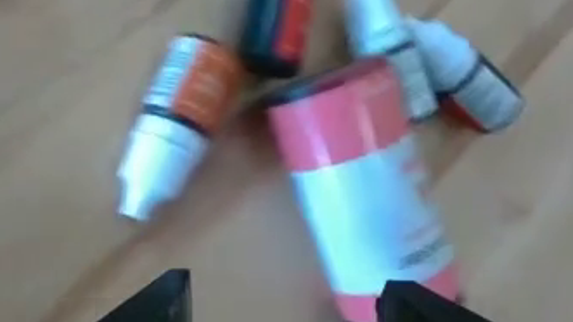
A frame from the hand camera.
Input: What is the true 3D distance from the surface at (25, 40) to the larger red-labelled bottle at (360, 201) (mm)? Just the number.
Output: 92
Input: What is the true 3D distance from the surface at (341, 134) to the surface at (283, 111) (mm)? Just the number.
Output: 16
Input: What is the true 3D distance from the surface at (82, 199) to the surface at (553, 83) (mm)? Just the number.
Output: 180
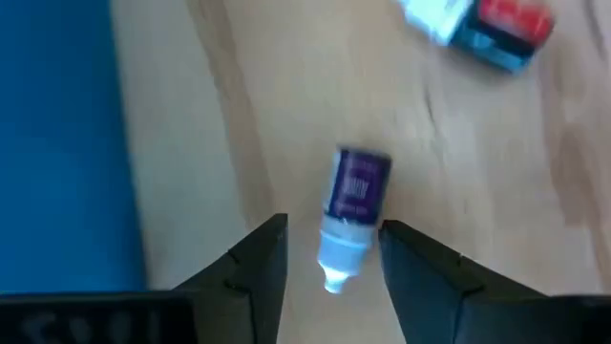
Input: What is the true 3D distance from the purple bottle at (352, 206) to the surface at (591, 257) (mm)? Just the number.
Output: 82
Input: What is the true 3D distance from the surface at (576, 130) to the surface at (474, 198) (mm)? Just the number.
Output: 40
Input: What is the true 3D distance from the surface at (136, 157) to the surface at (325, 68) (mm)? Just the number.
Output: 87
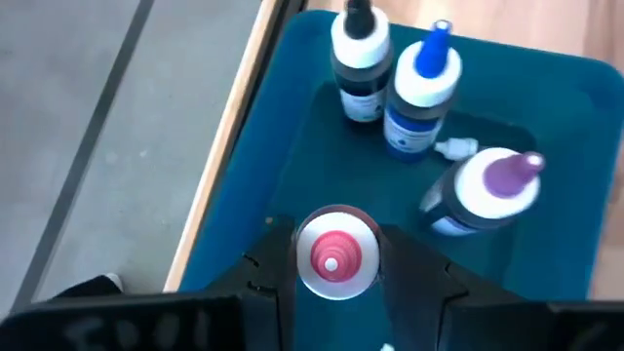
Input: What is the true 3D distance from the red-capped dropper bottle at (335, 251) to the surface at (483, 130) (mm)? Just the number.
Output: 187
Input: What is the true 3D distance from the surface at (95, 201) to the surface at (43, 142) (mm)? Just the number.
Output: 419
Input: What is the true 3D distance from the surface at (195, 168) to the surface at (342, 132) (mm)? Just the number.
Output: 1072
